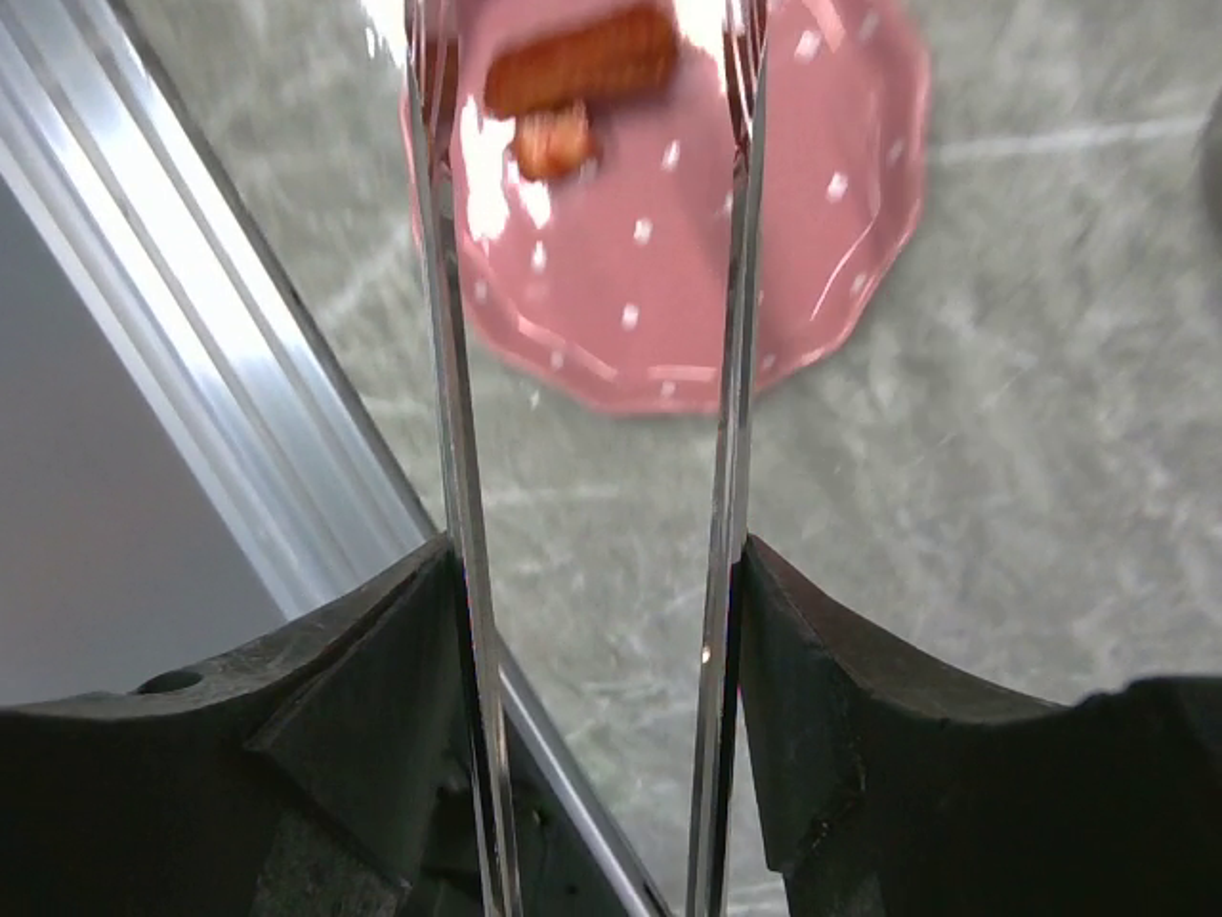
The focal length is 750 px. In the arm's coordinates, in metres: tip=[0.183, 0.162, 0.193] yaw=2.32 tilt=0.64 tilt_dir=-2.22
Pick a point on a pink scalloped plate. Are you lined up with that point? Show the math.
Pink scalloped plate: pixel (592, 276)
Spot straight below the gripper: (669, 404)
Offset right in the picture ~ -0.032 m
Offset up in the picture ~ 0.050 m
Picture right, in the arm's axes = (cos(yaw), sin(yaw)) = (cos(2.32), sin(2.32)) = (-0.681, 0.732)
Picture up, in the arm's axes = (-sin(yaw), cos(yaw)) = (-0.732, -0.681)
Move = offset right * picture right + offset up * picture up = -0.032 * (-0.681, 0.732) + 0.050 * (-0.732, -0.681) = (-0.015, -0.057) m
New position = tip + move = (0.183, 0.162) + (-0.015, -0.057) = (0.168, 0.105) m
Distance to move = sqrt((-0.015)**2 + (-0.057)**2) = 0.059 m
Lined up (within 0.02 m)? 0.059 >= 0.02, so no
